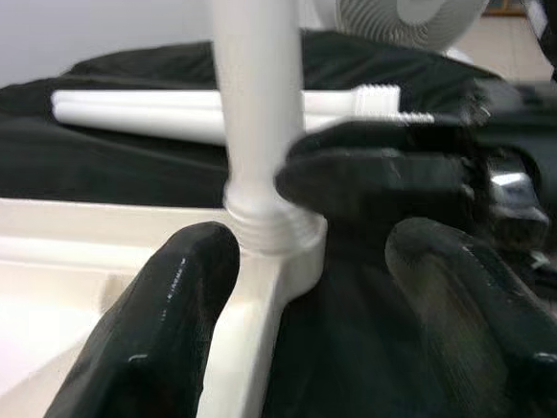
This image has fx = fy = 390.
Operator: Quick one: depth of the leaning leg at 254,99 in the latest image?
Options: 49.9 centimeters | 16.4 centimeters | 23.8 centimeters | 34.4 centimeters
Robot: 16.4 centimeters
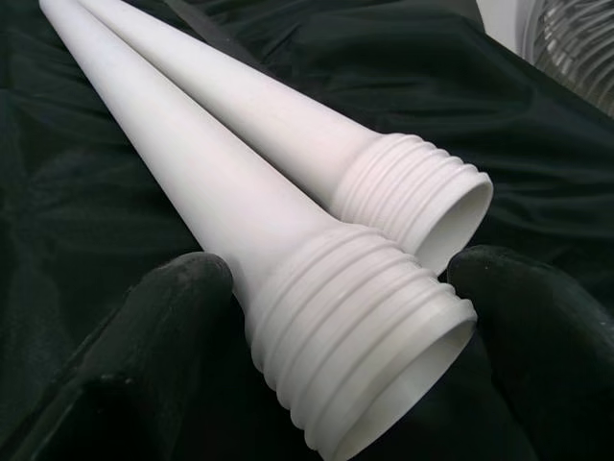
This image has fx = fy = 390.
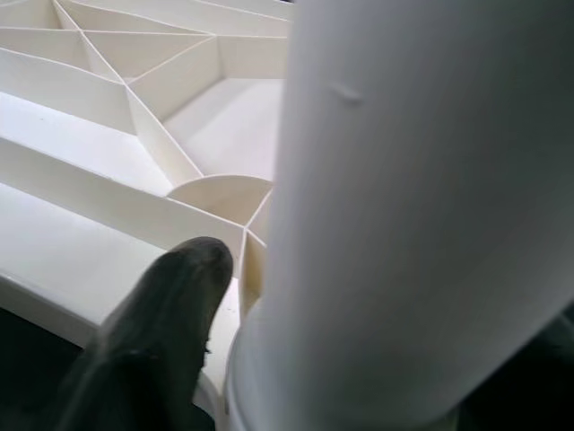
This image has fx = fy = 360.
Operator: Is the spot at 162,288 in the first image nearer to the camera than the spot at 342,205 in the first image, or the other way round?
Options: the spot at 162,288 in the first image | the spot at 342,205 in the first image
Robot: the spot at 162,288 in the first image
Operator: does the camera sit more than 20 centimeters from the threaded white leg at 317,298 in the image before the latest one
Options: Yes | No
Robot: No
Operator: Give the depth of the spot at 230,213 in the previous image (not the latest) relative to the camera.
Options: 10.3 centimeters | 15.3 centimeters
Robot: 10.3 centimeters
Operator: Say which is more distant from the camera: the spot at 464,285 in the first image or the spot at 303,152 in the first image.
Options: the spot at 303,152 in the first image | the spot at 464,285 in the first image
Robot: the spot at 303,152 in the first image
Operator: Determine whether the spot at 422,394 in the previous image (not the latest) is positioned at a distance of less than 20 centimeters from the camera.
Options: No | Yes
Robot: Yes
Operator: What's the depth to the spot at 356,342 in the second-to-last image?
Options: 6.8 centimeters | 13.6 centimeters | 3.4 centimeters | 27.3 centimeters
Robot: 6.8 centimeters
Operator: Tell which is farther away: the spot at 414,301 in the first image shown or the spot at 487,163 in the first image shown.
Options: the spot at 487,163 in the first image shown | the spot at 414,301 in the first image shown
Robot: the spot at 487,163 in the first image shown
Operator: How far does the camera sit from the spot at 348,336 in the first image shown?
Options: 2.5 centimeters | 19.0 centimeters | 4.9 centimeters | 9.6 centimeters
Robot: 19.0 centimeters
